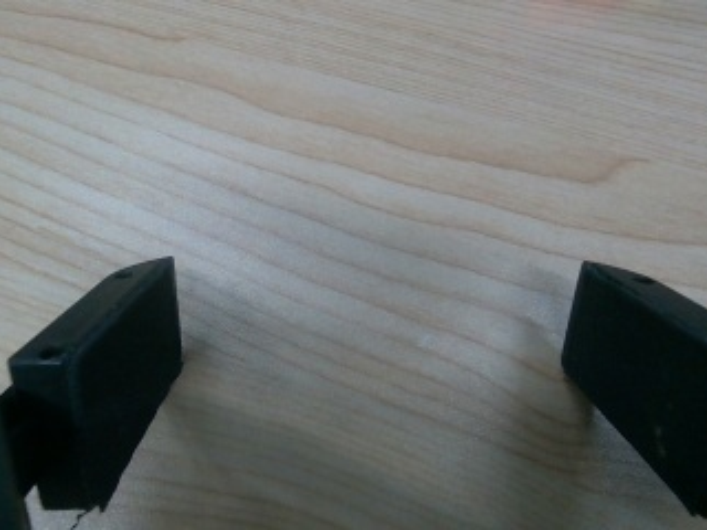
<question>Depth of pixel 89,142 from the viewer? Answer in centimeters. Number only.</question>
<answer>12.5</answer>
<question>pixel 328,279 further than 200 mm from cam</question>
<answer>No</answer>
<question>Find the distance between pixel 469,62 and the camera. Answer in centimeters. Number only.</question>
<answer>14.5</answer>
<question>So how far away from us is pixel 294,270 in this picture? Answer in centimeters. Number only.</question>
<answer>11.0</answer>
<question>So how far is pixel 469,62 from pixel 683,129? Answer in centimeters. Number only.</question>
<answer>6.1</answer>
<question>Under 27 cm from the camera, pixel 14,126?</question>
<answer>Yes</answer>
